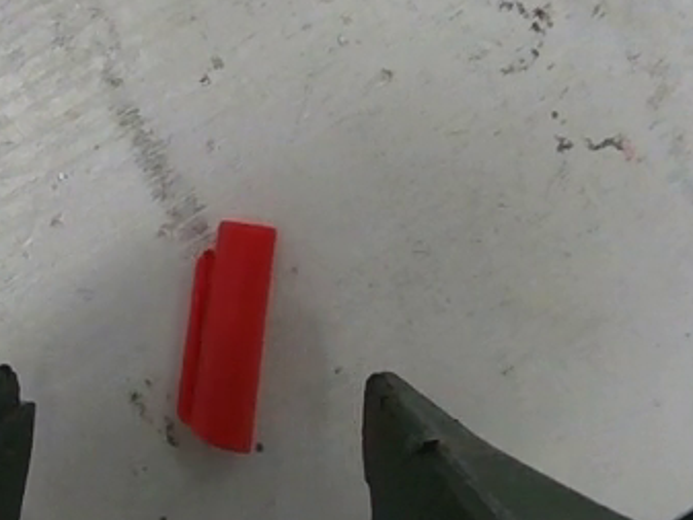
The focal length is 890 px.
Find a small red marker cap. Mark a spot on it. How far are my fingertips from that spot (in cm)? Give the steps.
Where the fingertips would meet: at (188, 387), depth ≈ 14.9 cm
Small red marker cap: at (233, 270), depth ≈ 16.5 cm
Ahead = object depth - fingertip depth = 16.5 - 14.9 = 1.6 cm
Right of the fingertips ≈ 0.8 cm
Down from the fingertips ≈ -2.0 cm
Total distance = √(ahead² + right² + down²) = √(1.6² + 0.8² + (-2.0)²) = 2.7 cm
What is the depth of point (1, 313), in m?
0.165
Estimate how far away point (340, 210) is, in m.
0.172
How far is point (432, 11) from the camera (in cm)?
17.1
